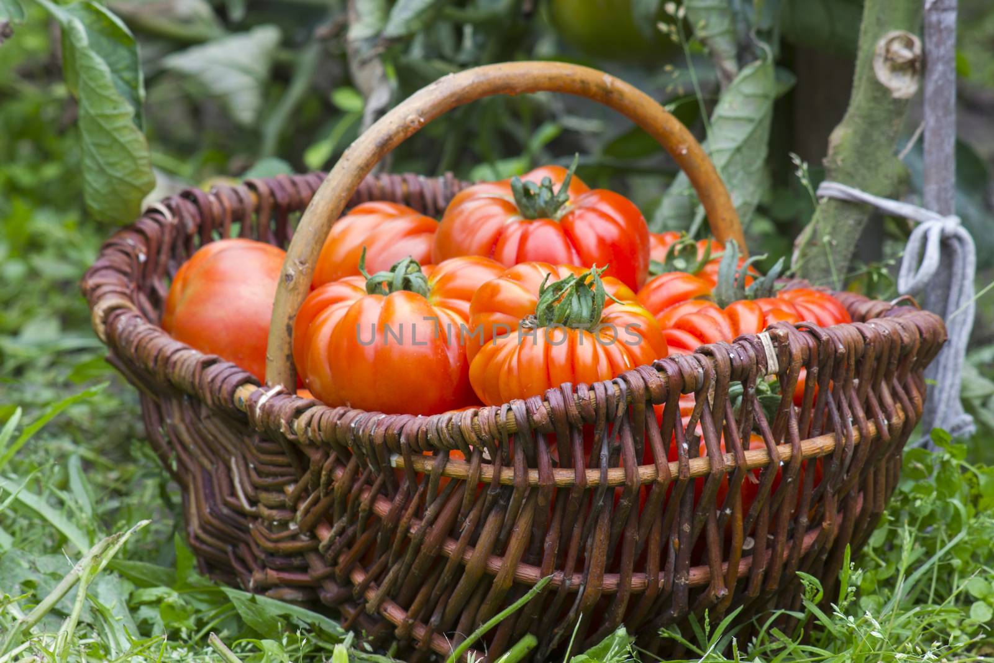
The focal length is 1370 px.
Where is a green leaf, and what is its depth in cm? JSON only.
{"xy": [730, 149], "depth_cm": 85.8}
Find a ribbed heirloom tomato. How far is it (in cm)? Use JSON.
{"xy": [547, 225], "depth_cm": 69.1}
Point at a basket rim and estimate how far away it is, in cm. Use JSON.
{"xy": [536, 404], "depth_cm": 56.7}
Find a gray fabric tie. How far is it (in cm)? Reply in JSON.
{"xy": [939, 295], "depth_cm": 76.2}
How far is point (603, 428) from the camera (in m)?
0.571
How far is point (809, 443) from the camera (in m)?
0.601
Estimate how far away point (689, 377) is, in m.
0.570
